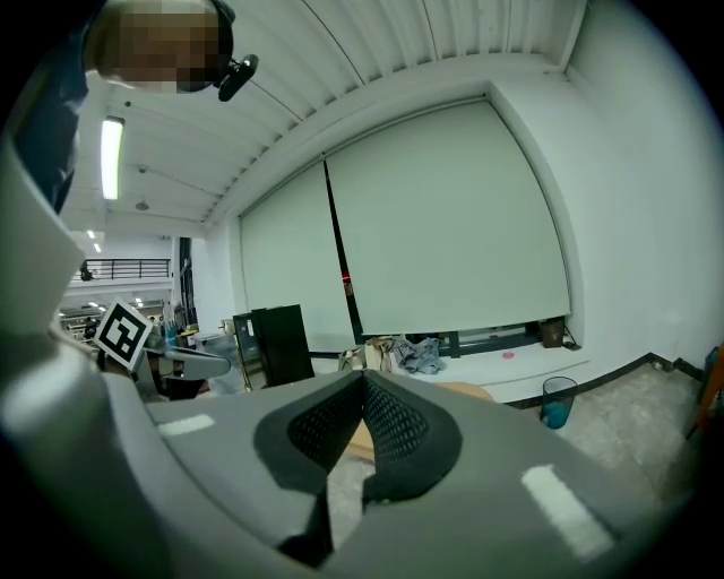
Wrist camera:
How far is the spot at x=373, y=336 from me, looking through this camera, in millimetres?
1485
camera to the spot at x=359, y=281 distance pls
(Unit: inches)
58.8
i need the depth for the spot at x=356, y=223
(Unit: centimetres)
145.3
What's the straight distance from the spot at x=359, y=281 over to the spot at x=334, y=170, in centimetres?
115.7
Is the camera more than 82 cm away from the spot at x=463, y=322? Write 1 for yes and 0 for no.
1
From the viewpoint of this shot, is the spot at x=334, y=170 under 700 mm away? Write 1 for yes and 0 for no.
0
